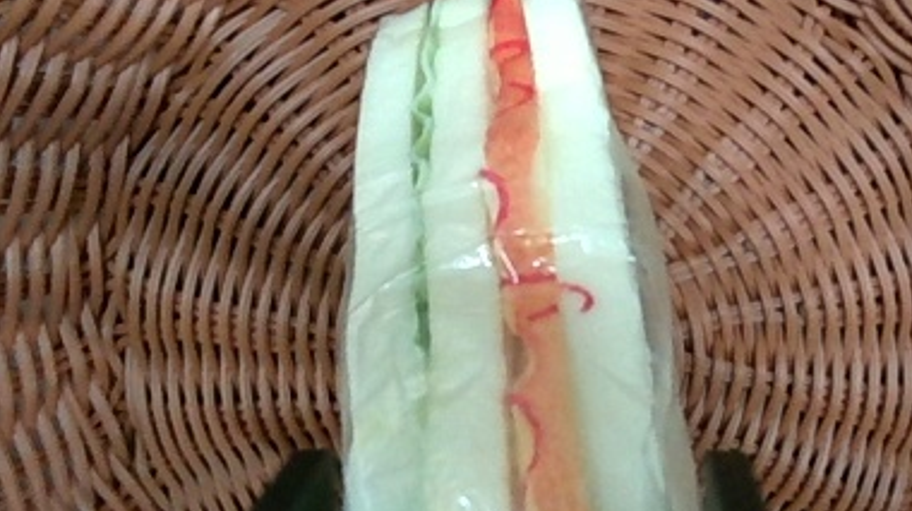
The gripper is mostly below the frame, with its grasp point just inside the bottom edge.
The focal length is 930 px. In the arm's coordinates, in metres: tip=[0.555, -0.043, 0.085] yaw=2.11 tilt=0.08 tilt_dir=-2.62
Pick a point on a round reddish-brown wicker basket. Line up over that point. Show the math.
Round reddish-brown wicker basket: at (906, 113)
Spot straight below the gripper: (525, 490)
Error right in the picture: about 0.089 m
Error up in the picture: about 0.065 m
Picture right, in the arm's axes = (cos(yaw), sin(yaw)) = (cos(2.11), sin(2.11)) = (-0.513, 0.858)
Picture up, in the arm's axes = (-sin(yaw), cos(yaw)) = (-0.858, -0.513)
Move = error right * picture right + error up * picture up = 0.089 * (-0.513, 0.858) + 0.065 * (-0.858, -0.513) = (-0.101, 0.043) m
Target = tip + move = (0.555, -0.043) + (-0.101, 0.043) = (0.454, 0.000) m
Distance to move = sqrt((-0.101)^2 + 0.043^2) = 0.110 m
Lined up before the move (within 0.02 m)? 0.110 >= 0.02, so no
